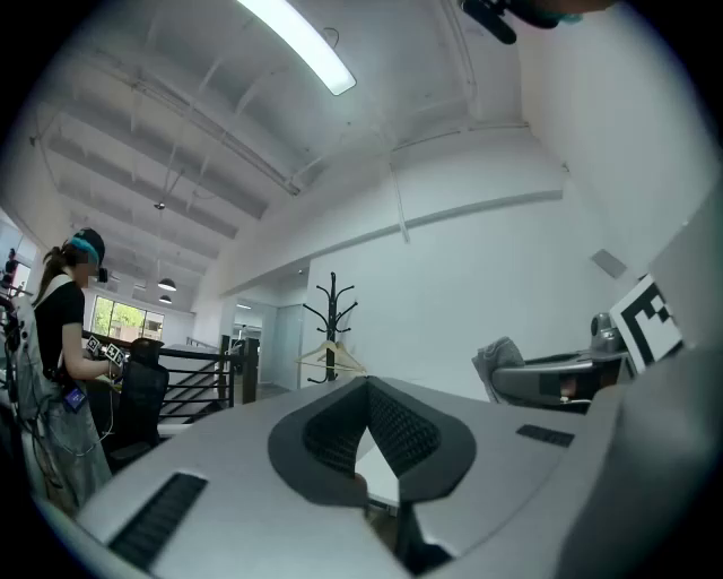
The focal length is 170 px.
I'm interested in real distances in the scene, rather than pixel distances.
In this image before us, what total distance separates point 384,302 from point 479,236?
0.80 m

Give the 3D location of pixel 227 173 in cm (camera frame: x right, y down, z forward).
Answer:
(-217.8, -187.7, 195.5)

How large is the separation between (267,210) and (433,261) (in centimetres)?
306.6

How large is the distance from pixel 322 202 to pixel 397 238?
1155 millimetres

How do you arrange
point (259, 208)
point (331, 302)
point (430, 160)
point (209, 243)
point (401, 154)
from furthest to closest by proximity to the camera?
point (209, 243) → point (259, 208) → point (401, 154) → point (430, 160) → point (331, 302)

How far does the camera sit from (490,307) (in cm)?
86.6

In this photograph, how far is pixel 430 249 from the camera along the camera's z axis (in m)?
1.15

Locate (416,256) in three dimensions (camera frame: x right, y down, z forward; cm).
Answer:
(37.3, -25.6, 119.3)

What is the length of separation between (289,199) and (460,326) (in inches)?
111.28

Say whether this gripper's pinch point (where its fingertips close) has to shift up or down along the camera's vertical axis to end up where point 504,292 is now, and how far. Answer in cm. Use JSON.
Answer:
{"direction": "up", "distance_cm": 4.9}

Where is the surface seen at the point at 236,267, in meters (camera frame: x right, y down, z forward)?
(-2.340, -0.441, 2.682)

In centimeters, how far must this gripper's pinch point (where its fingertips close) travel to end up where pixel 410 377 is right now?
101.9

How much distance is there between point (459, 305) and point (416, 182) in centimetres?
112.2

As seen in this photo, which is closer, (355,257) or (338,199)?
(355,257)

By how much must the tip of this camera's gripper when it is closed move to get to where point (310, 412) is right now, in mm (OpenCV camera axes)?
(-32, 0, -46)

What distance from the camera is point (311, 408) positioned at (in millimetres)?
67

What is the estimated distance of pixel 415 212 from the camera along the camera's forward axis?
1.25 meters

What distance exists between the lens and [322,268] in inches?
63.77

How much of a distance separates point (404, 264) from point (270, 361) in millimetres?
3914

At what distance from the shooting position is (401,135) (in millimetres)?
1521

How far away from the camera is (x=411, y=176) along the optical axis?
1375 millimetres

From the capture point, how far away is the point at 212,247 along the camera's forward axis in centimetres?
340.4

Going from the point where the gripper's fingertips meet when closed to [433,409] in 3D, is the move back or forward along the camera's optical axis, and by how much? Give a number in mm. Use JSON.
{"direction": "back", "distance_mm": 46}

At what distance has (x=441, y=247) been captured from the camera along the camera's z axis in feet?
3.67

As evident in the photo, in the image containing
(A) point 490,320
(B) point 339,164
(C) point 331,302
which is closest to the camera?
(A) point 490,320

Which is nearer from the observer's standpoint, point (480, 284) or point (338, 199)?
point (480, 284)

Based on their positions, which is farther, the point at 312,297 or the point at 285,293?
the point at 285,293
